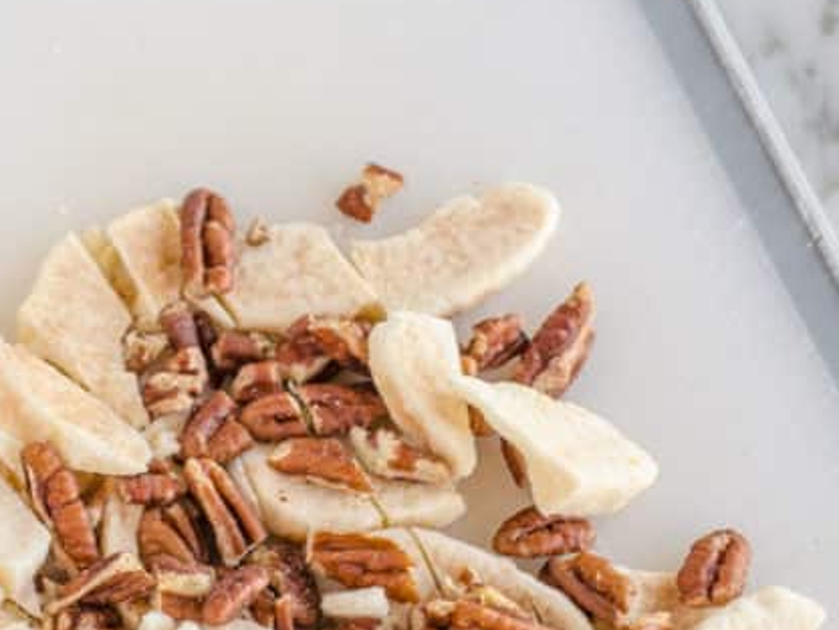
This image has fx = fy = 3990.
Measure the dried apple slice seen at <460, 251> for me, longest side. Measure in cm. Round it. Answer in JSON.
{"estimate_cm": 4}
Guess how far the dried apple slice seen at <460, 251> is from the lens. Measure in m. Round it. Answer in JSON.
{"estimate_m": 0.74}
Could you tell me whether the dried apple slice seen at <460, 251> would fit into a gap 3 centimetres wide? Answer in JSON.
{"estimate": true}
